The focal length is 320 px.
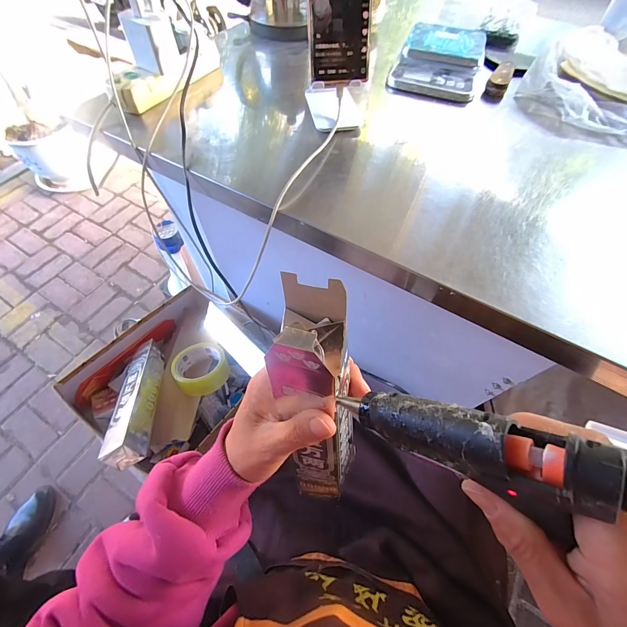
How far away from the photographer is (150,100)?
1.395 feet

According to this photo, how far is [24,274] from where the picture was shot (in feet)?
4.053

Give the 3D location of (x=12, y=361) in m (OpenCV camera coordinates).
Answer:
(-1.024, 0.162, 1.080)

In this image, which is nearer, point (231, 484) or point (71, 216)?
point (231, 484)

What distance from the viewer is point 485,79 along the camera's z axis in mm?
491

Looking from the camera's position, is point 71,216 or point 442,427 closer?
point 442,427

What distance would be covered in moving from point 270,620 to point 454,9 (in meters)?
0.951

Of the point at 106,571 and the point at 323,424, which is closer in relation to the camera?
the point at 323,424

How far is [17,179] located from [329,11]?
1.770m

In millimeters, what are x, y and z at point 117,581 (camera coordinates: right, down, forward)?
(-145, 199, 236)

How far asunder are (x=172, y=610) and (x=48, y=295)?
1.342 metres

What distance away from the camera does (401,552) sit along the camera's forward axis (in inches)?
16.59

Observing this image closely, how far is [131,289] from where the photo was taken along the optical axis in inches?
48.82

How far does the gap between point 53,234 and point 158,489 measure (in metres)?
1.526

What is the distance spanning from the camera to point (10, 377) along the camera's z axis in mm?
1055

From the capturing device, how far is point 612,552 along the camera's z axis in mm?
119

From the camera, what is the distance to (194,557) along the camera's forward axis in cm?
22.9

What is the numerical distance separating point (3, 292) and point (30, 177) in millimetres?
619

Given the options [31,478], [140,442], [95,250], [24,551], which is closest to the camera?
[140,442]

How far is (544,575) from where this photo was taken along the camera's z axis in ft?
0.451

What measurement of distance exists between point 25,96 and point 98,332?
39.06 inches

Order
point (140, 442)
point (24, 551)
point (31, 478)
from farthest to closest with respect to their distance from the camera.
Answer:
point (31, 478) > point (24, 551) > point (140, 442)

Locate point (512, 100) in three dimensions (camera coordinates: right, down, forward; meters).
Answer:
(0.302, -0.324, 0.482)
